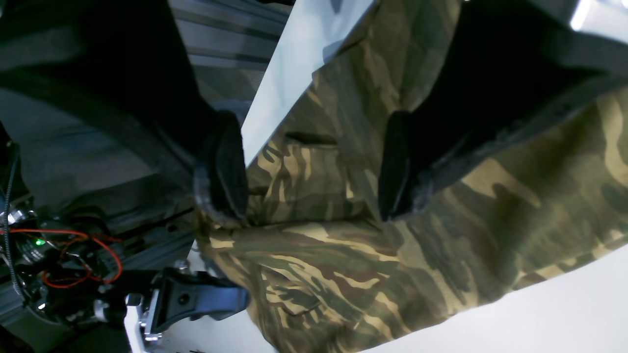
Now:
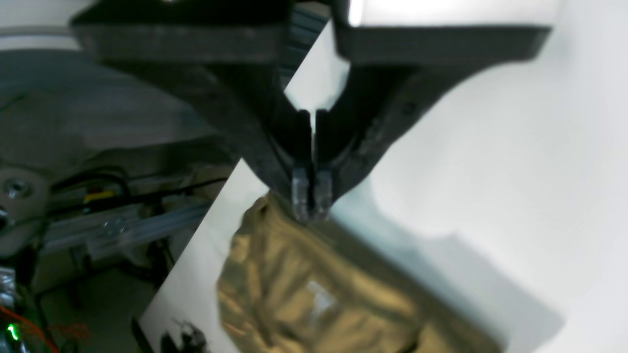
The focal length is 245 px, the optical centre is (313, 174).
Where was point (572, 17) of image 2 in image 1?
out of view
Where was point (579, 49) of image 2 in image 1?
out of view
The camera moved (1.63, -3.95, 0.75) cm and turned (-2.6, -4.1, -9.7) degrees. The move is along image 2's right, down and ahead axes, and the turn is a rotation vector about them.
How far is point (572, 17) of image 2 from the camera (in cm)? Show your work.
Match in image 1: out of view, so can't triangulate
Depth: about 11.0 cm
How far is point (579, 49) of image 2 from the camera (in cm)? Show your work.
Match in image 1: out of view, so can't triangulate
Depth: about 11.2 cm
